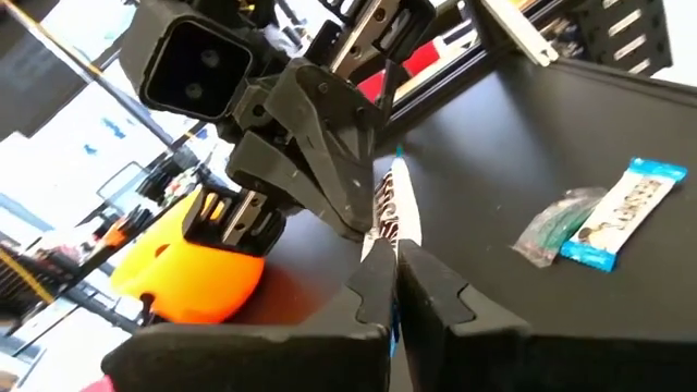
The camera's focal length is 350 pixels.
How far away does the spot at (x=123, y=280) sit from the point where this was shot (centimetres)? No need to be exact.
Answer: 47
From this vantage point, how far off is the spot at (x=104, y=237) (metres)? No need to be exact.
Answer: 1.94
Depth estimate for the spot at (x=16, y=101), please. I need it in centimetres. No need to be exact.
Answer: 272
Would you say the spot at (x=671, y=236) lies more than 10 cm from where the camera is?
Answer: yes
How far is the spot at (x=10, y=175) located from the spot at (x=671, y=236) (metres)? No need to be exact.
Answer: 4.03
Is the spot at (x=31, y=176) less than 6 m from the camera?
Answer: yes
